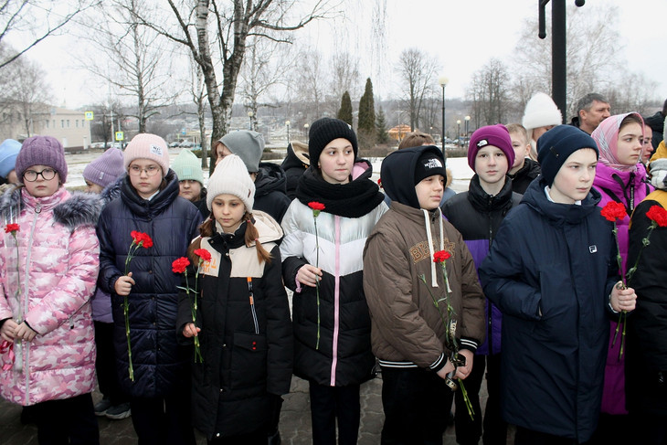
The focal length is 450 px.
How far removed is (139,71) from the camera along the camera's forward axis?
27.7 metres

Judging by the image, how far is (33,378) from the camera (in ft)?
8.84

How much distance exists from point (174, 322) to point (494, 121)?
216 ft

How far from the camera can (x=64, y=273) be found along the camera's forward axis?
110 inches

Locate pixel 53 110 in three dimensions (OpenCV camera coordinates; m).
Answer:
(-49.13, -19.72, 79.00)

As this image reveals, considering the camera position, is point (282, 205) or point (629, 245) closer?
point (629, 245)

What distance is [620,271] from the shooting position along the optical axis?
7.34ft

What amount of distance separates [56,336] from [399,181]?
2290 millimetres

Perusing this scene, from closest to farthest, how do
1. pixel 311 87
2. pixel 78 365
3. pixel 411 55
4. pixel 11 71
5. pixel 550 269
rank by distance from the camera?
pixel 550 269 < pixel 78 365 < pixel 11 71 < pixel 311 87 < pixel 411 55

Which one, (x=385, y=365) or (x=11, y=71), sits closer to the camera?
(x=385, y=365)

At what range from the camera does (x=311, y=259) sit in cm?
273

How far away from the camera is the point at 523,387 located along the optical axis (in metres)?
2.42

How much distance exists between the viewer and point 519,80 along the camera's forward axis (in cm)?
3772

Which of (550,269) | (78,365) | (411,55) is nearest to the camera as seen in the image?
(550,269)

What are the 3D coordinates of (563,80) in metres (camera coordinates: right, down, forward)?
(2.27, -1.40, 4.45)

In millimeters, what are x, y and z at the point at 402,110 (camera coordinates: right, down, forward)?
(9958, -16223, 65000)

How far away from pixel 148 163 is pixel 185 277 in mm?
822

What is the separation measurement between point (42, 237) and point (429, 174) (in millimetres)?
2373

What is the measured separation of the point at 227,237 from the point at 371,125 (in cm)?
4400

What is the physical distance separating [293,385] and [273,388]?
5.60 feet

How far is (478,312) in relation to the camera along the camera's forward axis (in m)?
2.65

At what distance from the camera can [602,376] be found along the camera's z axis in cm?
238

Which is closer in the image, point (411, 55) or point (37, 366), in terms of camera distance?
point (37, 366)
